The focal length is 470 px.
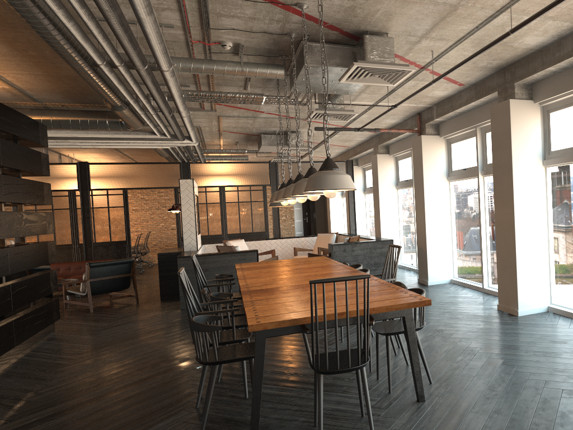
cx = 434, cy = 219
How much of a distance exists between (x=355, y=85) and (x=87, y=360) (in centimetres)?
406

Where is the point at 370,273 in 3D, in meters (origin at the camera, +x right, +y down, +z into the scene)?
(-1.15, 0.98, 8.49)

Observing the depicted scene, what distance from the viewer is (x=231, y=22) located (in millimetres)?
4050

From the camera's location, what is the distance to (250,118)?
8.19 metres

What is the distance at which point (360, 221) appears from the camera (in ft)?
44.3

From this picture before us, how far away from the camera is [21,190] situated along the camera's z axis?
534cm

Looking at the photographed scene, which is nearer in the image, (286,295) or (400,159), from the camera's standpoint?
(286,295)

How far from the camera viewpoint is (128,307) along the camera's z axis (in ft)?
25.2

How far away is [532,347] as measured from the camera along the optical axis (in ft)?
14.7

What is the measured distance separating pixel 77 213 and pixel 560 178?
37.0 ft

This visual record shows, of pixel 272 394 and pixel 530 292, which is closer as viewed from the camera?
pixel 272 394

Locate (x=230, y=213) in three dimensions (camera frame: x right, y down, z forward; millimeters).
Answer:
(-5388, -162, 12335)

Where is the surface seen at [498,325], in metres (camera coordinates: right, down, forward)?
(0.75, 1.22, 5.39)

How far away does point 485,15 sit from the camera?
4192 mm

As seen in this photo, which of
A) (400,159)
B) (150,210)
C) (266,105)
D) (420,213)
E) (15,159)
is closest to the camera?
(15,159)

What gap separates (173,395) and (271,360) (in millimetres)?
924

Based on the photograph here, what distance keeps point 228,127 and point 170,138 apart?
139 centimetres

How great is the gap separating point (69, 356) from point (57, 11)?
151 inches

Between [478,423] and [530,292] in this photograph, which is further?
[530,292]

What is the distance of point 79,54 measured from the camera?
388 centimetres

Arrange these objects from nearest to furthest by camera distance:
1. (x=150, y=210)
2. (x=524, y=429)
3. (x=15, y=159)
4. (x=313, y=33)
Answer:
(x=524, y=429) → (x=313, y=33) → (x=15, y=159) → (x=150, y=210)

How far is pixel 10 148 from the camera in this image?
5136mm

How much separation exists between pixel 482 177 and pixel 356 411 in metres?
4.75
